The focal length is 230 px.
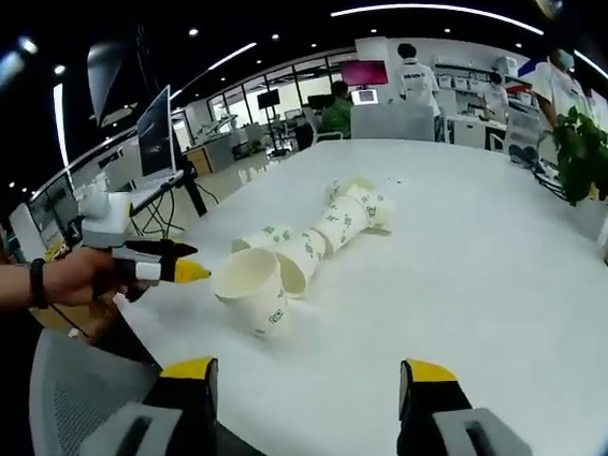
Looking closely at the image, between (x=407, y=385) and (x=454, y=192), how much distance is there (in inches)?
20.79

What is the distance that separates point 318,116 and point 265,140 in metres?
3.17

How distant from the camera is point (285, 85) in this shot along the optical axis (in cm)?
495.9

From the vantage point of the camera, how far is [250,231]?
484 mm

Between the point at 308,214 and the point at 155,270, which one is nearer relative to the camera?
the point at 155,270

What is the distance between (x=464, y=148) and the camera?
0.80 meters

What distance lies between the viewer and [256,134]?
5.16m

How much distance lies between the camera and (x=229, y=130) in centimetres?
485.7

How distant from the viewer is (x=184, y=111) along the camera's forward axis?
5.07 meters

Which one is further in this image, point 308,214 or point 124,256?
point 308,214

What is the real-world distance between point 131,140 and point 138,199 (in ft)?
20.72

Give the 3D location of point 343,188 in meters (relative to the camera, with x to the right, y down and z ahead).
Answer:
(0.076, -0.079, 0.436)

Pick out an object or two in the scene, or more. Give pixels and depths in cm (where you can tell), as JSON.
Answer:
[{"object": "potted plant", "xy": [591, 155]}, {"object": "stand", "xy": [181, 178], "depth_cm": 51.0}]

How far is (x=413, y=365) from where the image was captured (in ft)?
0.28

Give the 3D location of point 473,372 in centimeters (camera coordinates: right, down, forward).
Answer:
(17.4, 14.1, 14.5)

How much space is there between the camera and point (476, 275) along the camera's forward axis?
0.25 metres

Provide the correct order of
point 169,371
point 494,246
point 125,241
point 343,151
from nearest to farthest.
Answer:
point 169,371 < point 125,241 < point 494,246 < point 343,151

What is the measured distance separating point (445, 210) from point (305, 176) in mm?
443
